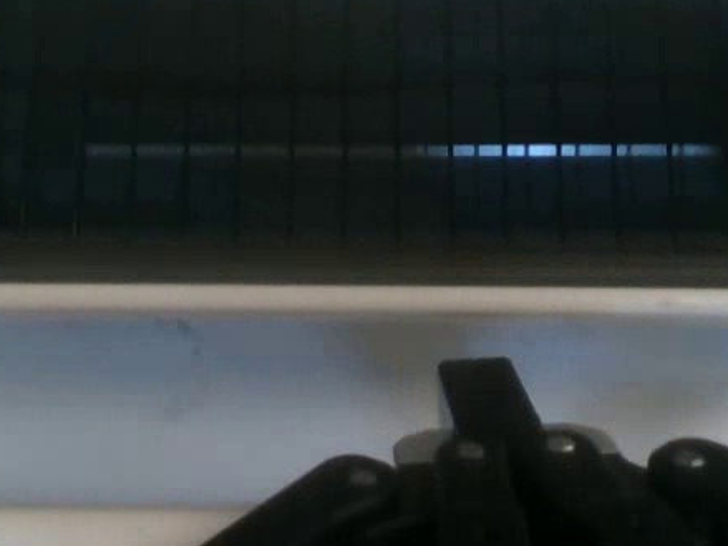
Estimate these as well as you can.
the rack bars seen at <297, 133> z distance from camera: 46.8 cm
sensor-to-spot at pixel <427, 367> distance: 46.2 cm
